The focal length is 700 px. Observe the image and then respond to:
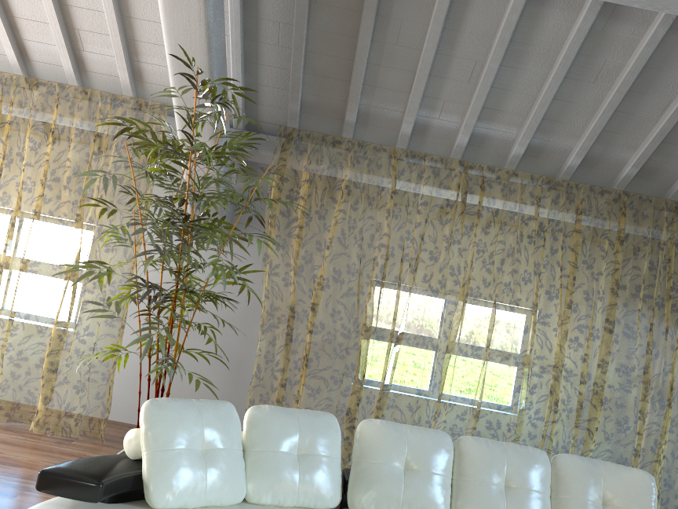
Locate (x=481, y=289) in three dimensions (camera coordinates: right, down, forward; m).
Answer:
(2.21, 0.54, 10.81)

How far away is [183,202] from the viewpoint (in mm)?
3905

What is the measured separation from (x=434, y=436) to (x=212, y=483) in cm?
109

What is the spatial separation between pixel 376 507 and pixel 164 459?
99 cm

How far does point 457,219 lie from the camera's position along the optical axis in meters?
11.3

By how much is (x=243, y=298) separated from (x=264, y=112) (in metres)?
1.63

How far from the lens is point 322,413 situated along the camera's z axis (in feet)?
10.9

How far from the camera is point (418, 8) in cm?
434

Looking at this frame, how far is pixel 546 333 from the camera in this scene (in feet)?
34.5

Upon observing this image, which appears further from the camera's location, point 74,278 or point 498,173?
point 74,278

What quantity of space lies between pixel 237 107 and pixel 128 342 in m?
2.67

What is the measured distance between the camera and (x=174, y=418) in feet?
9.34

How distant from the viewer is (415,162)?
1133 cm

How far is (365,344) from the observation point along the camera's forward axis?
21153mm

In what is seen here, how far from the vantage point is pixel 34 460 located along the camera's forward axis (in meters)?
4.33

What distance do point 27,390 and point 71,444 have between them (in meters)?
8.13

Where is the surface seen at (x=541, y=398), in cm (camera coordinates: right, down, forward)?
(299, 213, 1027)

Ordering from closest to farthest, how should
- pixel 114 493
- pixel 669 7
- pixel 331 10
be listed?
1. pixel 114 493
2. pixel 669 7
3. pixel 331 10

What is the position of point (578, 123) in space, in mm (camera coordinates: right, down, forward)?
(1702, -927, 4963)

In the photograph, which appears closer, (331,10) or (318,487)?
(318,487)

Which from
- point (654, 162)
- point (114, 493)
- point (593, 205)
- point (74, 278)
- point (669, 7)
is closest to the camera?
point (114, 493)

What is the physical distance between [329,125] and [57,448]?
120 inches

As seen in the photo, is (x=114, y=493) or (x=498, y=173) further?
(x=498, y=173)
